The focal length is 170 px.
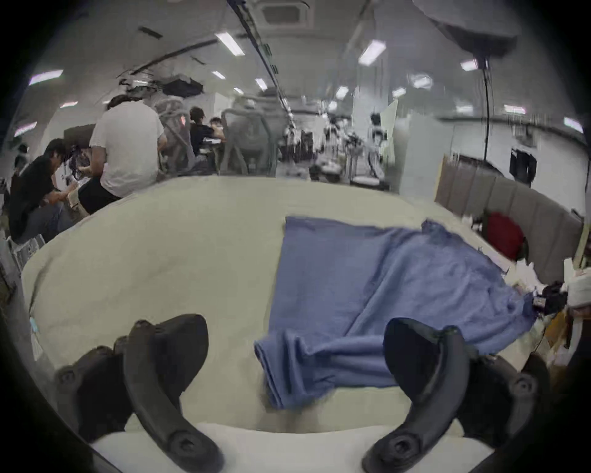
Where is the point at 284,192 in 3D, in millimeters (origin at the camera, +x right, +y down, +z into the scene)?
(-49, -192, 731)

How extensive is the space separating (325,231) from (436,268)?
272 millimetres

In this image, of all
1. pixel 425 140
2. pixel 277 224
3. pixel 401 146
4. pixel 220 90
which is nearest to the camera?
pixel 277 224

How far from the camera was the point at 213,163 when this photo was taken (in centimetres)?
140.0

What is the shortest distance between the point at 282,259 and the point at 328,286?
0.09 m

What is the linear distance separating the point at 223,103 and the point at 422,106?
25.726 ft

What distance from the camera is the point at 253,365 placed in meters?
0.14

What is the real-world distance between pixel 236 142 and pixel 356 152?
116.47 inches

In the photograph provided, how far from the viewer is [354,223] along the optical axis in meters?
0.48

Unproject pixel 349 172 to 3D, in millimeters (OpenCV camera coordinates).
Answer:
(1212, -1482, 3727)

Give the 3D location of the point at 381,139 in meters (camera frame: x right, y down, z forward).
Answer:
(1.433, -1.637, 2.434)

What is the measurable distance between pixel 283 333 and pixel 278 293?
0.224 feet

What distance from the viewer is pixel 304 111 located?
588.5 cm

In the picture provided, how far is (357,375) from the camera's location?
0.14 meters

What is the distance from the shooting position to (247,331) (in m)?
0.17

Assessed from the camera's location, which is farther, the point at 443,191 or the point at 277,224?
the point at 443,191

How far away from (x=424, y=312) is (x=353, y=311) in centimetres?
11.8

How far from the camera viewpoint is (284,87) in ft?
17.91

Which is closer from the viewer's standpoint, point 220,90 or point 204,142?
point 204,142

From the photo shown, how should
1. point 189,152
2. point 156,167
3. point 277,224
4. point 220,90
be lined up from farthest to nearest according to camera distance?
1. point 220,90
2. point 189,152
3. point 156,167
4. point 277,224

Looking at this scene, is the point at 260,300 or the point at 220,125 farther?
the point at 220,125

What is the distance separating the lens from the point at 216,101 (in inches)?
184.88

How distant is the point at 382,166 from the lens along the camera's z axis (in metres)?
2.85
